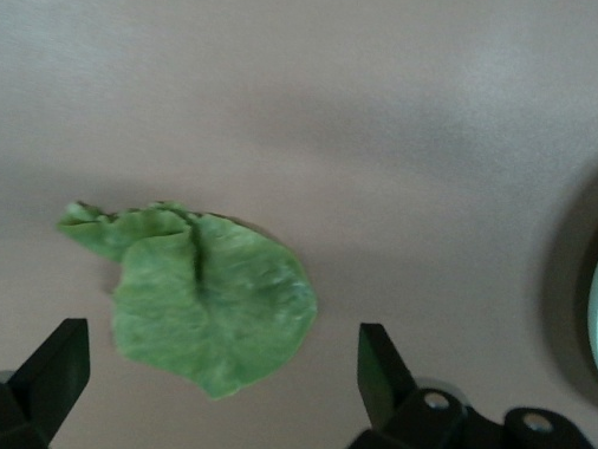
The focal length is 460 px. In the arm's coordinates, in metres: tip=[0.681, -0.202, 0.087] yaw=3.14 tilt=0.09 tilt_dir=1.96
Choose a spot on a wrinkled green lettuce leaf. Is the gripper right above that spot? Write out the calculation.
Wrinkled green lettuce leaf: pixel (216, 307)
Spot straight below the gripper: (228, 259)
Gap right in the image ≈ -0.008 m
Gap up in the image ≈ -0.029 m
Image right, in the arm's axes = (cos(yaw), sin(yaw)) = (cos(3.14), sin(3.14)) = (-1.000, 0.002)
Image up, in the arm's axes = (-sin(yaw), cos(yaw)) = (-0.002, -1.000)
Move = gap right × image right + gap up × image up = -0.008 × (-1.000, 0.002) + (-0.029) × (-0.002, -1.000) = (0.008, 0.029) m
New position = tip + move = (0.681, -0.202) + (0.008, 0.029) = (0.689, -0.173) m
Length of the move = √(0.008² + 0.029²) = 0.030 m
Lined up (within 0.02 m)? 0.030 ≥ 0.02, so no
